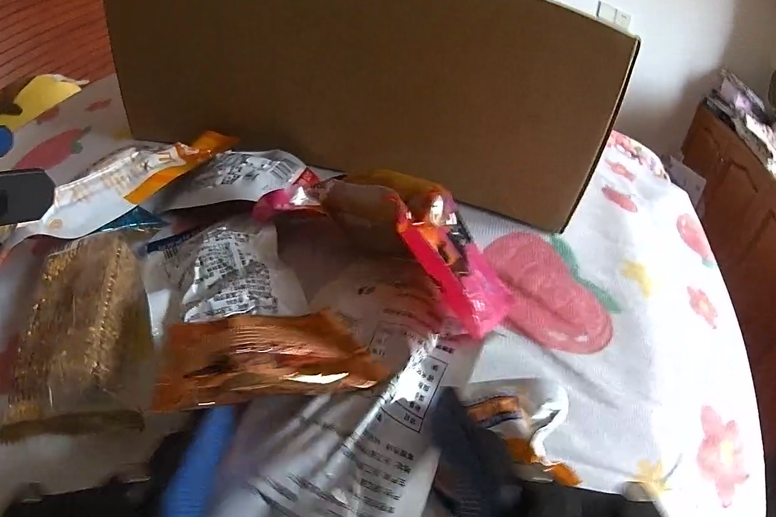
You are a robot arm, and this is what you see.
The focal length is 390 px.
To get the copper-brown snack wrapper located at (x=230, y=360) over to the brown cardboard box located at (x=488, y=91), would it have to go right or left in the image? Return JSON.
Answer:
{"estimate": "right"}
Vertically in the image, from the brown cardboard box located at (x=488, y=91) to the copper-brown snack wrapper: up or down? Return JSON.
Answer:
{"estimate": "down"}
